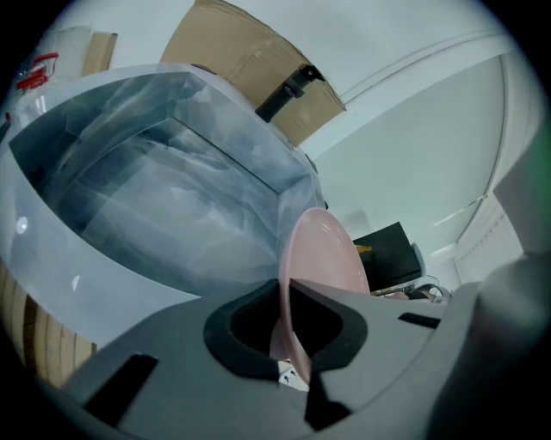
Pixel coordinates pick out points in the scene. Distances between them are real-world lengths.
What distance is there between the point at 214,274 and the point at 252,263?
0.259 feet

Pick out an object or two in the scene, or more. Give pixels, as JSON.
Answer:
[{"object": "clear plastic sheet", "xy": [156, 190]}, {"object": "plate", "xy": [323, 253]}]

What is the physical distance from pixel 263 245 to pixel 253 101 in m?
0.41

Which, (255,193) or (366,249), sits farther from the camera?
(366,249)

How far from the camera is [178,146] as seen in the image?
0.742 ft

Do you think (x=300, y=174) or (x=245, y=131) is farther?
(x=300, y=174)

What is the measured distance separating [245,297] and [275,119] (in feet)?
1.50

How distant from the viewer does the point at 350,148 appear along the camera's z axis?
629 millimetres

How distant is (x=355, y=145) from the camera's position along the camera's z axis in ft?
2.00

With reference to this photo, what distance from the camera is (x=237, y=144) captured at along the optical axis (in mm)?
304

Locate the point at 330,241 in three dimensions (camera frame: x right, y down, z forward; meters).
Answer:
(0.081, 0.039, 0.192)

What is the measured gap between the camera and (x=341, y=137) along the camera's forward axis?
39.8cm

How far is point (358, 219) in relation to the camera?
1.10 metres

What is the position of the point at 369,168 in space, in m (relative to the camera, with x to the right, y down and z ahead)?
(0.589, -0.310, 0.705)

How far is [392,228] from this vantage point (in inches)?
29.25

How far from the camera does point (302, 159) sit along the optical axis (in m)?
0.37

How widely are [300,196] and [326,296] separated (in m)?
0.29

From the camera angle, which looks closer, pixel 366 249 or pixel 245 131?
pixel 245 131
